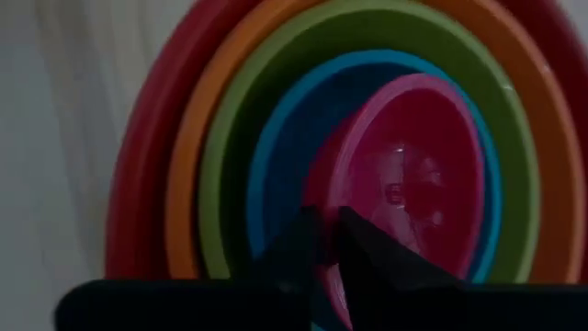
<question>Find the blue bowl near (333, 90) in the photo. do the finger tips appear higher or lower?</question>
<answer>lower</answer>
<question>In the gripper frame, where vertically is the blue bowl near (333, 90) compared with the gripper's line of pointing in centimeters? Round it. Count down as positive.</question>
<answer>-4</answer>
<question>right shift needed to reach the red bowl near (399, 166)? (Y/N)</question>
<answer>Y</answer>
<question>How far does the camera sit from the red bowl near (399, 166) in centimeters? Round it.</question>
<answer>15</answer>
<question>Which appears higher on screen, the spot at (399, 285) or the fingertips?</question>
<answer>the fingertips</answer>
